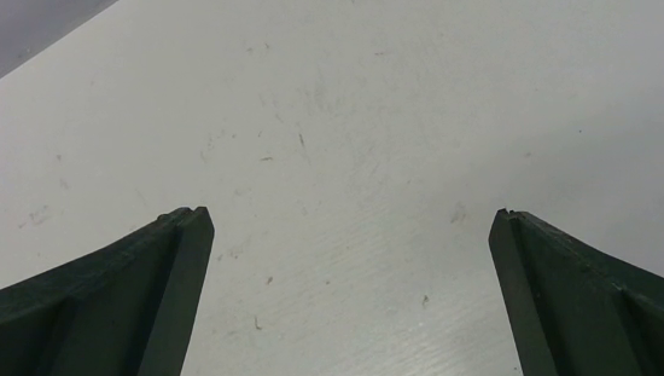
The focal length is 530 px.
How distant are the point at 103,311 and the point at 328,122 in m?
0.296

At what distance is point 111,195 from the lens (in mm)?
447

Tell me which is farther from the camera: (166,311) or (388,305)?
(388,305)

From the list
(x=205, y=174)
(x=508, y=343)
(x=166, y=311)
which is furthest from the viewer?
(x=205, y=174)

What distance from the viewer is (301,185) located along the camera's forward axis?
1.214 feet

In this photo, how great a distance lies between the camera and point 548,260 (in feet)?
0.357

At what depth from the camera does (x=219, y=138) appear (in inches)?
16.49

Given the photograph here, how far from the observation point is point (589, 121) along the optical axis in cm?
29.9

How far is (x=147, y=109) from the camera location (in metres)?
0.467

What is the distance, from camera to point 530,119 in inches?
12.39

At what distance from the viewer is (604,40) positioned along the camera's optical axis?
31.2 centimetres

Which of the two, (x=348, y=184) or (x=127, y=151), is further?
(x=127, y=151)

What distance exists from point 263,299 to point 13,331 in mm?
286

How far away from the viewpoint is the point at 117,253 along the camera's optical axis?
109mm

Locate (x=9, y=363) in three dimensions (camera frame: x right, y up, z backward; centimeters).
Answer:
(-4.0, -2.2, -6.9)

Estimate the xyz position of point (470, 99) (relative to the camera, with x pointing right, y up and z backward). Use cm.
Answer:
(9.1, 5.8, -33.7)

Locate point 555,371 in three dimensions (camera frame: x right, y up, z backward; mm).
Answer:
(46, -37, -107)

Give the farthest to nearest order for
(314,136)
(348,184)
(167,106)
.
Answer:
(167,106)
(314,136)
(348,184)

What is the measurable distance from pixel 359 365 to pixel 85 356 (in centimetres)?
24.0

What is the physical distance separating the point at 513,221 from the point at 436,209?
189 millimetres

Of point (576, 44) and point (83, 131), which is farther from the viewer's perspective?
point (83, 131)

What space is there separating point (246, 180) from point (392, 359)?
0.550 ft
